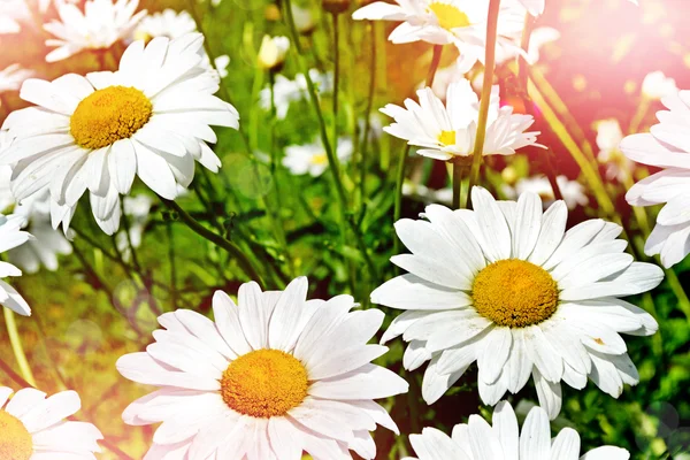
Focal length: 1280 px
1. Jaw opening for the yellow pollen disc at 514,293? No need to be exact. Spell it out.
Twenty millimetres.
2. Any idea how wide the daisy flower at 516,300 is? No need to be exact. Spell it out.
Sixty-five millimetres.
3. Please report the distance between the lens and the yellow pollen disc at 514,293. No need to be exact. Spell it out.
Two hundred ninety-four millimetres.
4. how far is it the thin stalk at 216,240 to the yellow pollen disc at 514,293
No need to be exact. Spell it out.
Seventy-nine millimetres.
